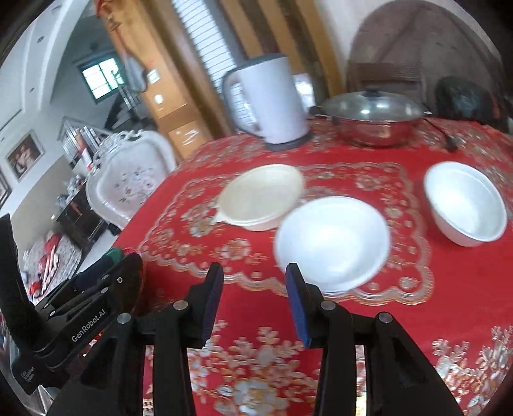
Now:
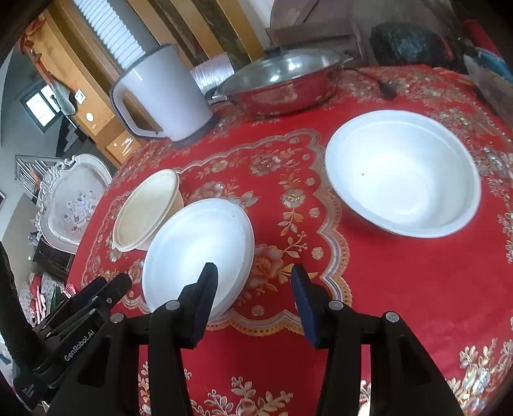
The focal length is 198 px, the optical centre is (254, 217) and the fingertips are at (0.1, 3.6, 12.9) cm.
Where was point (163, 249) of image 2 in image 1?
[297, 229]
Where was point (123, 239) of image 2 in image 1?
[234, 216]
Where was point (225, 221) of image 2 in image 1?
[367, 218]
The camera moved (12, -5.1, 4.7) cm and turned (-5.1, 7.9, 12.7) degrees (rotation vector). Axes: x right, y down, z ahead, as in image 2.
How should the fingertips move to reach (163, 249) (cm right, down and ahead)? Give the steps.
In image 1: (297, 229)
Lens distortion: too large to triangulate
Depth ≈ 20.6 cm
Right of the camera ≈ -10.4 cm
Down from the camera ≈ 3.6 cm
Offset = (right, down, depth) − fingertips = (-10.4, 3.6, 20.6) − (0.1, 3.6, 12.9) = (-10.5, 0.0, 7.7) cm
Between the fingers? no
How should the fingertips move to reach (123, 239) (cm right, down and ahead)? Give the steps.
In image 1: (234, 216)
Lens distortion: too large to triangulate
Depth ≈ 25.6 cm
Right of the camera ≈ -20.1 cm
Down from the camera ≈ 3.5 cm
Offset = (right, down, depth) − fingertips = (-20.1, 3.5, 25.6) − (0.1, 3.6, 12.9) = (-20.2, -0.1, 12.7) cm
Between the fingers? no
